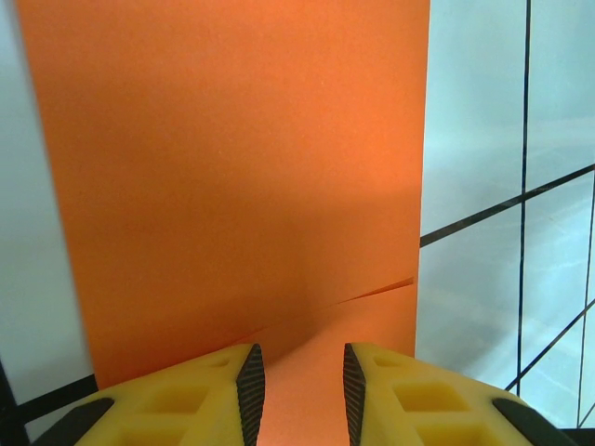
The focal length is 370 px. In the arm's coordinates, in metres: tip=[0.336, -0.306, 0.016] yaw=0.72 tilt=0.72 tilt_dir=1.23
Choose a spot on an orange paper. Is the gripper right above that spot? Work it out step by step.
Orange paper: at (234, 139)
Going straight down, the gripper lands at: (285, 349)
Gap right in the picture ≈ -0.013 m
Gap up in the picture ≈ 0.054 m
Picture right, in the arm's axes = (cos(yaw), sin(yaw)) = (cos(0.72), sin(0.72)) = (0.752, 0.659)
Picture up, in the arm's axes = (-sin(yaw), cos(yaw)) = (-0.659, 0.752)
Move = gap right * picture right + gap up * picture up = -0.013 * (0.752, 0.659) + 0.054 * (-0.659, 0.752) = (-0.045, 0.032) m
Target = tip + move = (0.336, -0.306) + (-0.045, 0.032) = (0.291, -0.274) m
Length of the move = sqrt((-0.045)^2 + 0.032^2) = 0.055 m
Lined up (within 0.02 m)? 0.055 >= 0.02, so no
